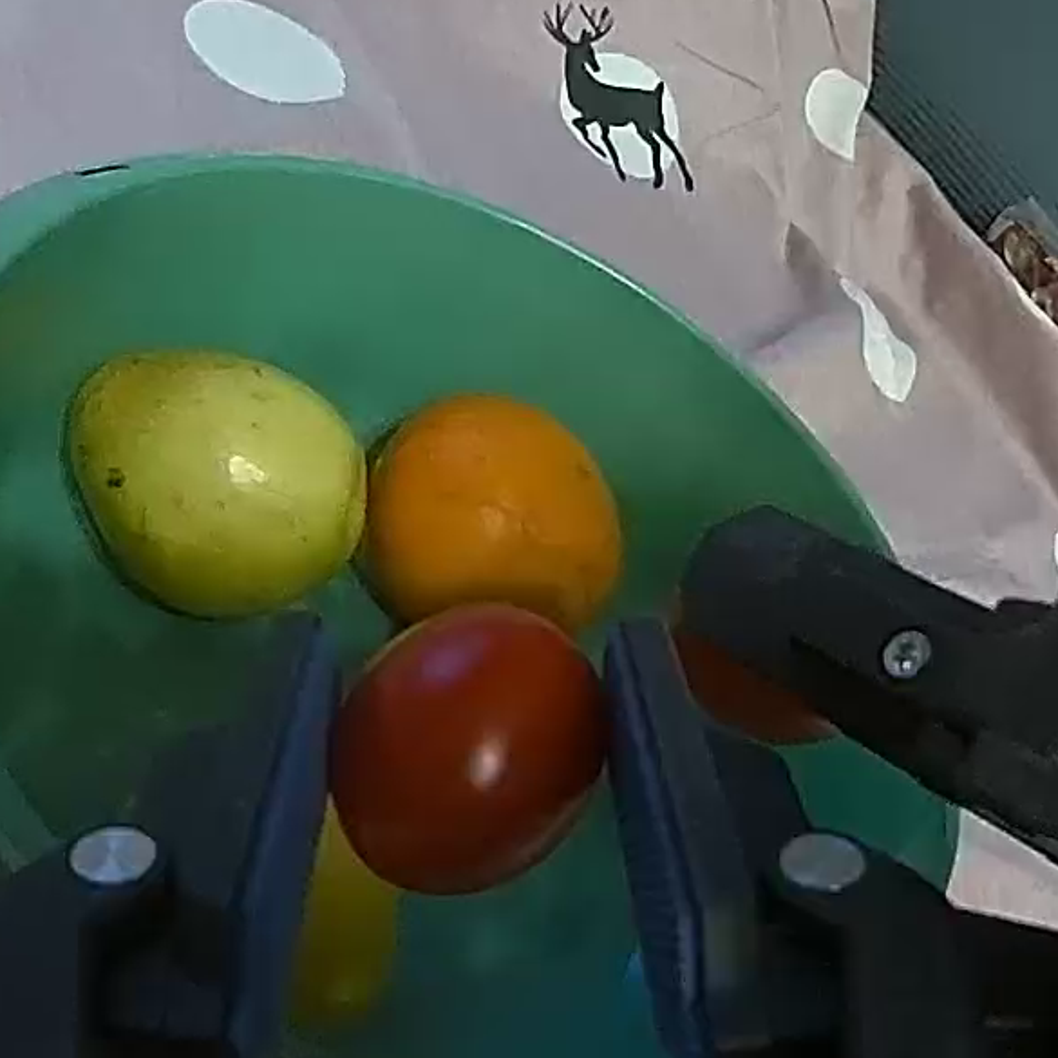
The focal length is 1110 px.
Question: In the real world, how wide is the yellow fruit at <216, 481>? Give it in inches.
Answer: 2.3

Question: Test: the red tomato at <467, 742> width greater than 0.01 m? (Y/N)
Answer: Y

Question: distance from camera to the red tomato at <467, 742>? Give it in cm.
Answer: 10.8

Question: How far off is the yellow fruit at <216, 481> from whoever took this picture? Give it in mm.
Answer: 204

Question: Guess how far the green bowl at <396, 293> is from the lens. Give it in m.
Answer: 0.256

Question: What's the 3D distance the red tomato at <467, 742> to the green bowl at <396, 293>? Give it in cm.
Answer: 15.9

